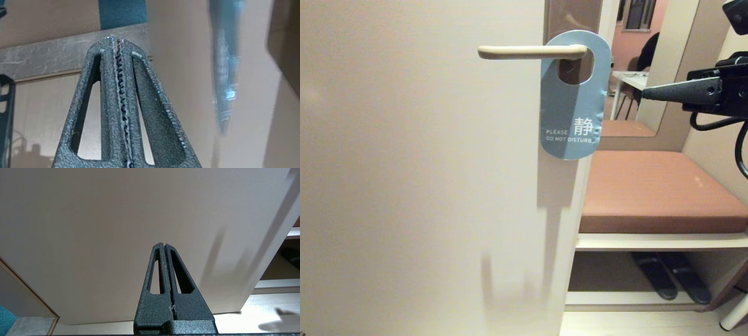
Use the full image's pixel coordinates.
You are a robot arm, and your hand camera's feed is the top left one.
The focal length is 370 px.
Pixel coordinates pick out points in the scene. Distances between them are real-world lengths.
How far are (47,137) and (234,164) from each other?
37.09 inches

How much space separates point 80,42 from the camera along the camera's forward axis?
1626mm

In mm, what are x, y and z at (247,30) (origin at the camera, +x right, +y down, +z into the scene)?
(80, -46, 329)

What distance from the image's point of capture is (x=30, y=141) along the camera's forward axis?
1296 millimetres

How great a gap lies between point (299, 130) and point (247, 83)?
98mm

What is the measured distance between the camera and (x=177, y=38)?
0.726 m

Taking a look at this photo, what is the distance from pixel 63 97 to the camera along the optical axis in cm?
142.5

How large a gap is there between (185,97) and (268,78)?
457 mm

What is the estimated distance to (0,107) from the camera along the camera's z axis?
0.743 meters

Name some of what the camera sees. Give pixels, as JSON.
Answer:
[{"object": "sign", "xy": [226, 5]}]

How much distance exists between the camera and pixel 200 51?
0.539m

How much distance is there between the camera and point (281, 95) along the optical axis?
0.292m

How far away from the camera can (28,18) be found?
182.9 centimetres

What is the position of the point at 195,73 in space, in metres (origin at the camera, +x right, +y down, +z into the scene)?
(0.068, -0.017, 0.612)
